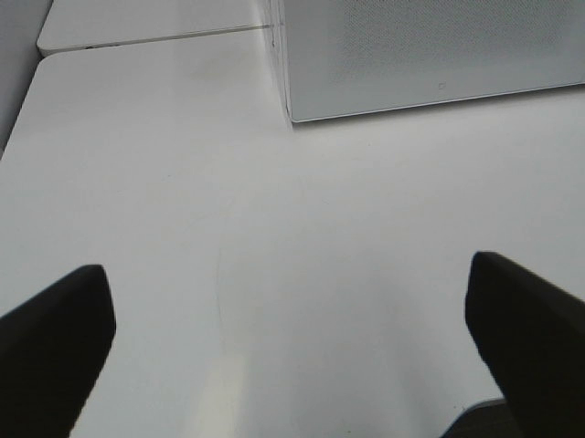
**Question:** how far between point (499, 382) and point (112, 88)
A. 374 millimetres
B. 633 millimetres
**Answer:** B. 633 millimetres

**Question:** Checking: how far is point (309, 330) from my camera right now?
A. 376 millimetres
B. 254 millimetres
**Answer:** A. 376 millimetres

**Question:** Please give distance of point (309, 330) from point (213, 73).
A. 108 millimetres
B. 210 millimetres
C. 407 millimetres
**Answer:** C. 407 millimetres

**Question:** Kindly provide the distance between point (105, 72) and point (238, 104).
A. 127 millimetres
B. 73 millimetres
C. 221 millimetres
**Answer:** C. 221 millimetres

